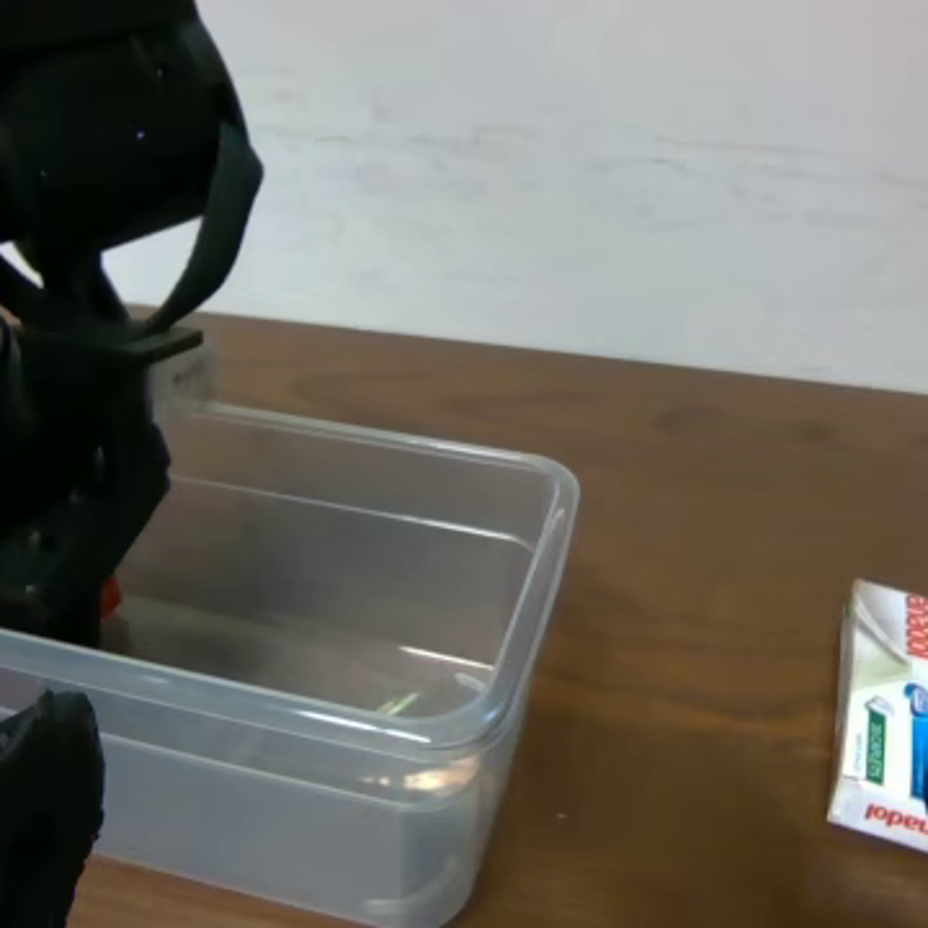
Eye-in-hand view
how far left-right is the container @ (341, 576) relative to the hand
Use centimetres. Roughly is fine.
Just about 7 cm left.
How far must I push the gripper forward so the fingertips line up with the container @ (341, 576) in centimetres? Roughly is fine.
Close to 22 cm.
